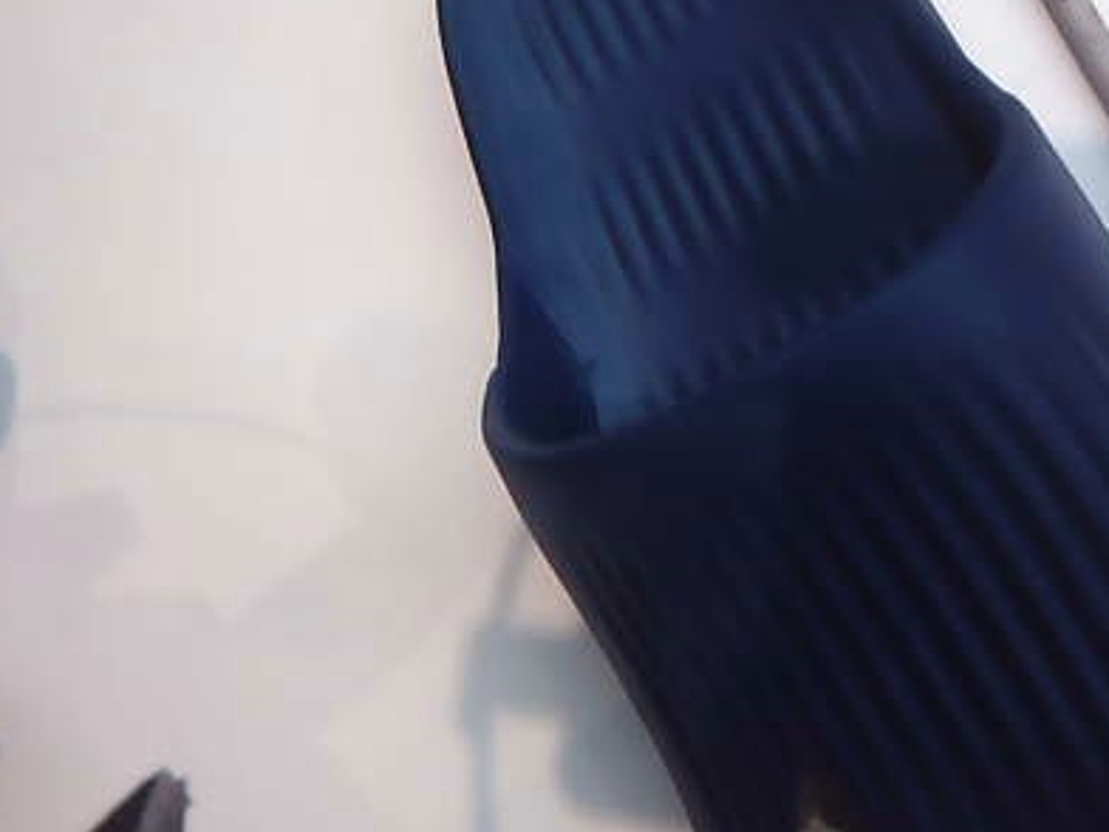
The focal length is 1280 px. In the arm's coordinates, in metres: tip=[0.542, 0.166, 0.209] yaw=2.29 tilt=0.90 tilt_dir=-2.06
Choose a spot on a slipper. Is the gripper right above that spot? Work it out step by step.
Slipper: at (943, 581)
Going straight down, the gripper lands at: (836, 731)
Offset right in the picture ≈ 0.018 m
Offset up in the picture ≈ 0.020 m
Picture right, in the arm's axes = (cos(yaw), sin(yaw)) = (cos(2.29), sin(2.29)) = (-0.659, 0.752)
Picture up, in the arm's axes = (-sin(yaw), cos(yaw)) = (-0.752, -0.659)
Move = offset right · picture right + offset up · picture up = 0.018 · (-0.659, 0.752) + 0.020 · (-0.752, -0.659) = (-0.027, 0.000) m
Goal = tip + move = (0.542, 0.166) + (-0.027, 0.000) = (0.515, 0.166) m
Distance to move = √((-0.027)² + 0.000²) = 0.027 m
Lined up (within 0.02 m)? 0.027 ≥ 0.02, so no
